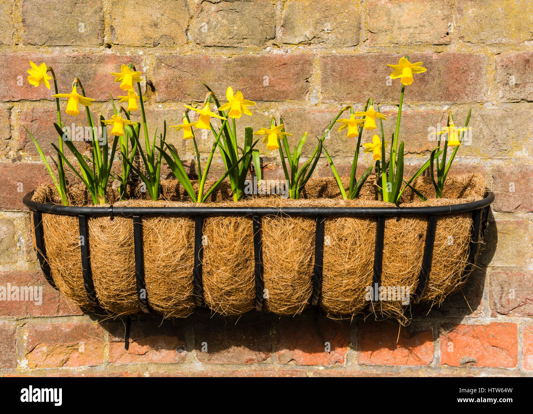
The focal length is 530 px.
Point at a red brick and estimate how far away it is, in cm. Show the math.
Pixel: (424, 86)
Endpoints: (322, 78), (485, 78)
Span in the image = 485 - 322 = 163 px
True span ≈ 23.7 cm
Distance = focal length * true span / span in the image = 530 * 23.7 / 163 = 77.1 cm
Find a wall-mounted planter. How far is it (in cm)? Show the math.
Pixel: (260, 251)
Endpoints: (40, 257), (478, 245)
Span in the image = sqrt((478 - 40)^2 + (257 - 245)^2) = 438 px
True span ≈ 54.4 cm
Distance = focal length * true span / span in the image = 530 * 54.4 / 438 = 65.8 cm
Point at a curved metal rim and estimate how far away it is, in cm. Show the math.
Pixel: (256, 210)
Endpoints: (28, 207), (492, 200)
Span in the image = sqrt((492 - 28)^2 + (207 - 200)^2) = 464 px
True span ≈ 56.0 cm
Distance = focal length * true span / span in the image = 530 * 56.0 / 464 = 64.0 cm
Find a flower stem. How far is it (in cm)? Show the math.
Pixel: (396, 132)
Endpoints: (392, 178), (403, 84)
Span in the image = sqrt((403 - 392)^2 + (178 - 84)^2) = 95 px
True span ≈ 12.5 cm
Distance = focal length * true span / span in the image = 530 * 12.5 / 95 = 69.7 cm
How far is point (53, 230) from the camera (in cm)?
66.0
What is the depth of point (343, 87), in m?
0.772
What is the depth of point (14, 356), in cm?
79.0
